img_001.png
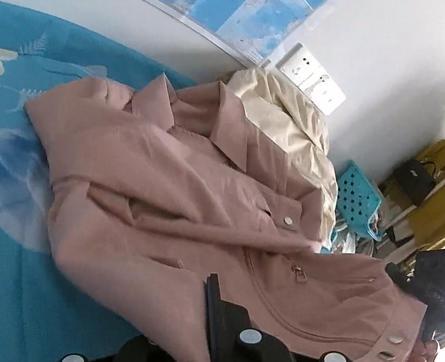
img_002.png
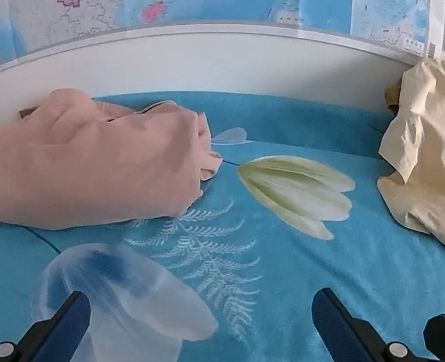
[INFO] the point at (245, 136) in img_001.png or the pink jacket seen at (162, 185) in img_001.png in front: the pink jacket seen at (162, 185) in img_001.png
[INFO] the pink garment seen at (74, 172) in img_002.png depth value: 9 inches
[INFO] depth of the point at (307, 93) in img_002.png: 15 inches
